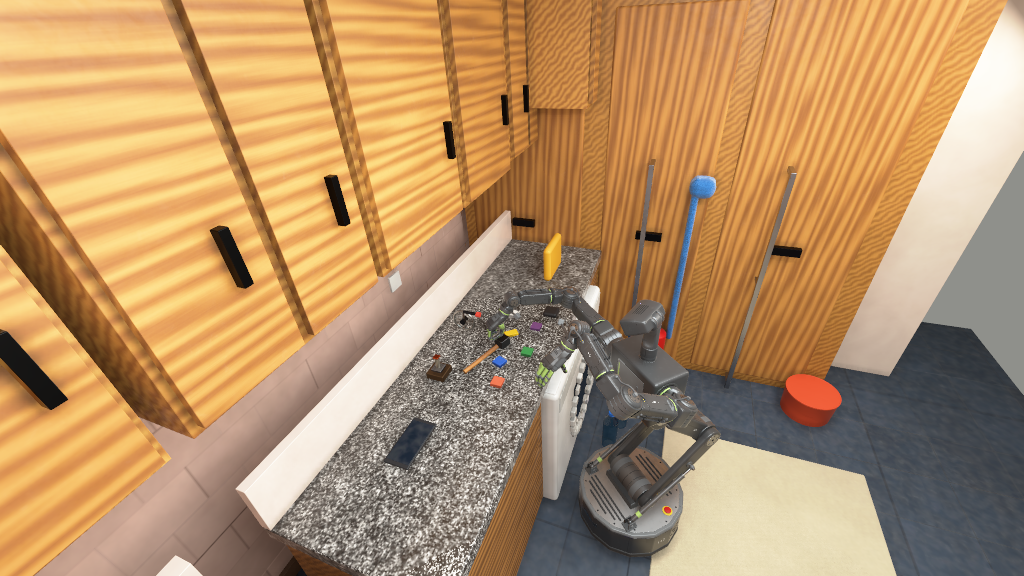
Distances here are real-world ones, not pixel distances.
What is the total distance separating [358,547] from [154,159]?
121.7 cm

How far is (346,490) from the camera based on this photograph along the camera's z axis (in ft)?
4.958

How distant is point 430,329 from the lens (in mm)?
2192

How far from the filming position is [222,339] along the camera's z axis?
0.924 m

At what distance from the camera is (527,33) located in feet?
7.380

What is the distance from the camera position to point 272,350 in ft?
3.445

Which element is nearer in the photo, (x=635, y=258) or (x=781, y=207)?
(x=781, y=207)

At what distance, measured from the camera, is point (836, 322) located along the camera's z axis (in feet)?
8.561

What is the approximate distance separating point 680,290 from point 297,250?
2.401 meters

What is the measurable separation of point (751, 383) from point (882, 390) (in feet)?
2.778

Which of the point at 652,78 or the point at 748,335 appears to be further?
the point at 748,335

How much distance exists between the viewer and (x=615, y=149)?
253.0 cm

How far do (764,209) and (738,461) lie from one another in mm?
1486

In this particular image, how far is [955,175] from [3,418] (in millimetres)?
3673

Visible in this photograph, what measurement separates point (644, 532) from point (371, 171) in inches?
77.23

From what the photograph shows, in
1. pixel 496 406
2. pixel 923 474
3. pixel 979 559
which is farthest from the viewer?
pixel 923 474

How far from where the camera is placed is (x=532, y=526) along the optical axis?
2.241 metres

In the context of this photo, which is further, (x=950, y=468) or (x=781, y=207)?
(x=950, y=468)

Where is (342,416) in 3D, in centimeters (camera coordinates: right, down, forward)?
(-66.1, 50.1, 165.2)

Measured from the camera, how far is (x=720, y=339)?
9.678 feet

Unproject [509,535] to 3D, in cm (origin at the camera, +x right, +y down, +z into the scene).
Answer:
(-1.1, 105.7, 180.9)

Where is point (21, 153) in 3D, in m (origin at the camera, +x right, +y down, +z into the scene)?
(-0.696, -0.191, 0.601)

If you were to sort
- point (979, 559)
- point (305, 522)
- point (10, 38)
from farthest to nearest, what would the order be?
point (979, 559)
point (305, 522)
point (10, 38)
